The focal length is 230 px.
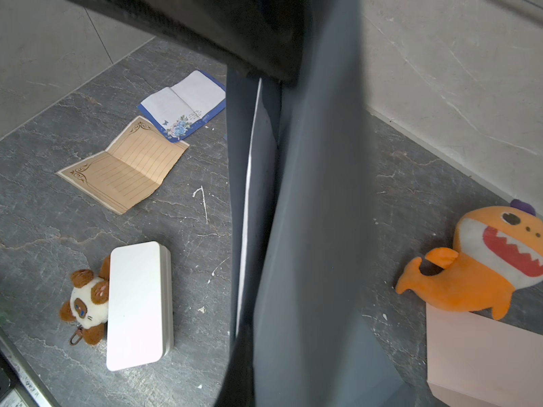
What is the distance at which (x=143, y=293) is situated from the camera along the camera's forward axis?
0.288 metres

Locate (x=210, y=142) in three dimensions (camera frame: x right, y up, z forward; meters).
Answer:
(-0.124, 0.113, 0.446)

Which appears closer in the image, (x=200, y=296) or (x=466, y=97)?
(x=200, y=296)

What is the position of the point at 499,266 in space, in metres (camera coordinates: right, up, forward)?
(0.322, -0.083, 0.346)

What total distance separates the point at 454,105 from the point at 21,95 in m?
0.854

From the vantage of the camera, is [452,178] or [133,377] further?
[452,178]

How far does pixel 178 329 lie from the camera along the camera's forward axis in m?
0.326

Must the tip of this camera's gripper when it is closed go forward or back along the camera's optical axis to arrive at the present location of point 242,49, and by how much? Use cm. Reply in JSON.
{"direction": "back", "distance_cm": 2.7}

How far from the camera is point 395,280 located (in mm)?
395

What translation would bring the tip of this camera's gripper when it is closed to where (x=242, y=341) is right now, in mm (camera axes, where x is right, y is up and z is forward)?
(-5, 6, -16)

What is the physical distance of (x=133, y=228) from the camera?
367 millimetres

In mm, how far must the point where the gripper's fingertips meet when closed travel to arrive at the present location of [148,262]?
264

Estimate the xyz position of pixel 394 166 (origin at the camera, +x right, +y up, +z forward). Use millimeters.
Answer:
(247, 70, 481)

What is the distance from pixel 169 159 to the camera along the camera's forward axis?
1.369 feet

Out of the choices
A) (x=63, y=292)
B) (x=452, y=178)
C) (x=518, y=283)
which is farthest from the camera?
(x=452, y=178)

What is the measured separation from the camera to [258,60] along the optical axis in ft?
0.240

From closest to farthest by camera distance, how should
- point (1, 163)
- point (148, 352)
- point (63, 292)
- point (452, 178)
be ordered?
1. point (148, 352)
2. point (63, 292)
3. point (1, 163)
4. point (452, 178)

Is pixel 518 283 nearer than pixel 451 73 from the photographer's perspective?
Yes

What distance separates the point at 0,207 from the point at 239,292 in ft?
1.683

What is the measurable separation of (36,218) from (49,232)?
1.34 inches

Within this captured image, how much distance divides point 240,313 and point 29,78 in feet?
2.128

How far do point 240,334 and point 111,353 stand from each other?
0.931 ft

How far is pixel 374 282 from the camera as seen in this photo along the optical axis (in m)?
0.390

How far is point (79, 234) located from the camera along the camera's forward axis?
0.351m

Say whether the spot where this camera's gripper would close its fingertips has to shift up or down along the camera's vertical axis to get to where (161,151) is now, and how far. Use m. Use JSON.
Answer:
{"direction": "up", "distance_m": 0.143}

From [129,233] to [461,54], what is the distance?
615 millimetres

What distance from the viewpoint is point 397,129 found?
0.520 meters
